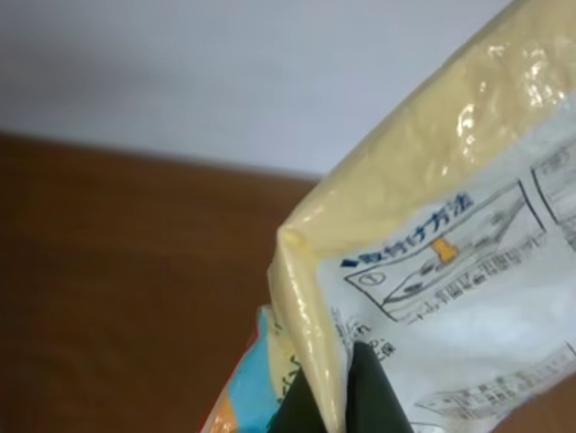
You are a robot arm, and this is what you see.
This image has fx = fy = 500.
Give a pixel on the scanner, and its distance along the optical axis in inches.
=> I don't see any scanner in this image.
Which object, the surface at (556, 81) or the brown desk at (37, 227), has more distance to the camera? Answer in a sentence.
=> Comparing the surface at (556, 81) with the brown desk at (37, 227), the object at greater depth is the brown desk at (37, 227).
What's the depth to the white wall at (161, 26)? Answer in a sentence.
=> The white wall at (161, 26) is at a depth of 21.8 inches.
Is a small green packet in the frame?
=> no
